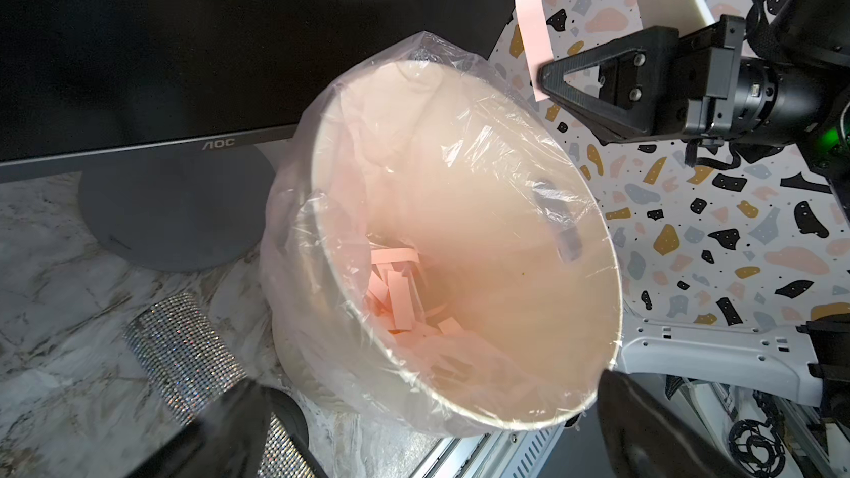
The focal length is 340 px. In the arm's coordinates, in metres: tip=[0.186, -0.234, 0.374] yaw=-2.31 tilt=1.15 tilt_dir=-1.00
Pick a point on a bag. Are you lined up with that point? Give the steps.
Bag: pixel (291, 252)
Spot straight below the gripper: (258, 439)
Offset right in the image ~ -0.038 m (measured in the arm's xy plane; from this camera angle, the point appears right of the landing spot)
Offset up in the image ~ 0.064 m
Image right, in the arm's axes = (cos(yaw), sin(yaw)) = (cos(-2.31), sin(-2.31)) = (-0.674, -0.739)
Image up, in the arm's axes = (-sin(yaw), cos(yaw)) = (0.739, -0.674)
Move = offset right * image right + offset up * image up = -0.038 * (-0.674, -0.739) + 0.064 * (0.739, -0.674) = (0.073, -0.015) m
Goal = tip + move = (0.186, -0.234) + (0.073, -0.015) = (0.259, -0.249) m
Distance to move = sqrt(0.073**2 + (-0.015)**2) = 0.075 m
Lined up (within 0.02 m)? 0.075 >= 0.02, so no
